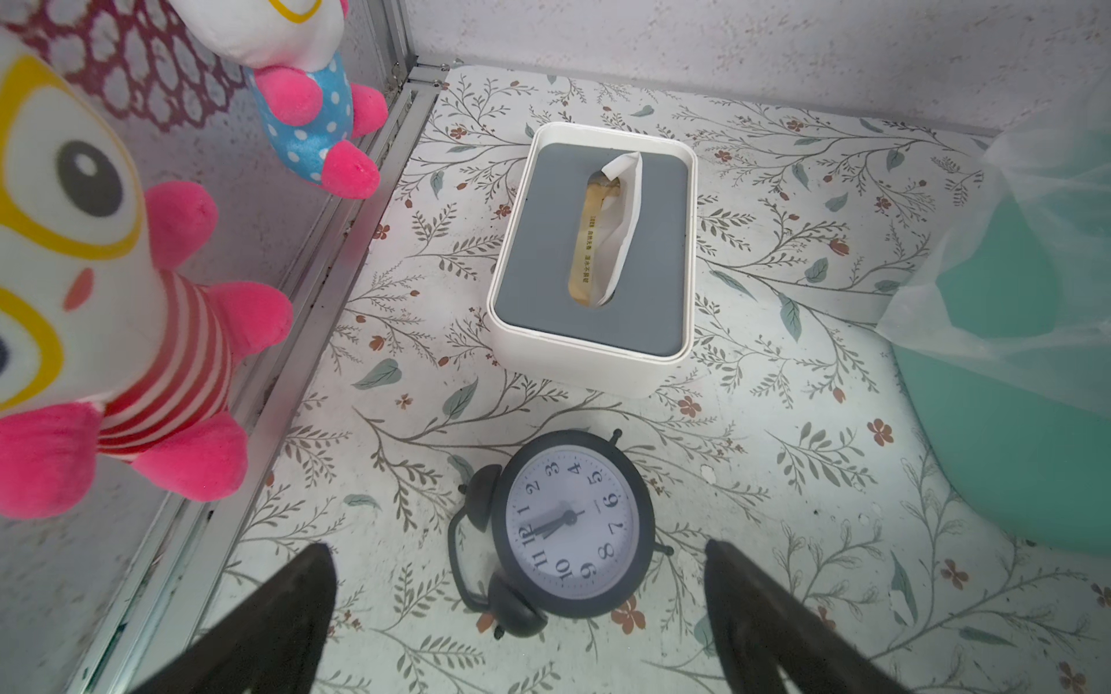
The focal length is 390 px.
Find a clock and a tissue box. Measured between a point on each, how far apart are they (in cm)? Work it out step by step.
Clock: pixel (573, 519), depth ≈ 19.9 cm
Tissue box: pixel (611, 348), depth ≈ 21.5 cm
Gap in the image plane ≈ 8.5 cm
Depth gap = 21.5 - 19.9 = 1.6 cm
Straight-line distance = sqrt(gap in the image plane^2 + depth gap^2) = sqrt(8.5^2 + 1.6^2) = 8.6 cm
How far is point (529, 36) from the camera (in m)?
0.431
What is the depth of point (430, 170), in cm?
35.7
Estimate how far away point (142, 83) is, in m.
0.221
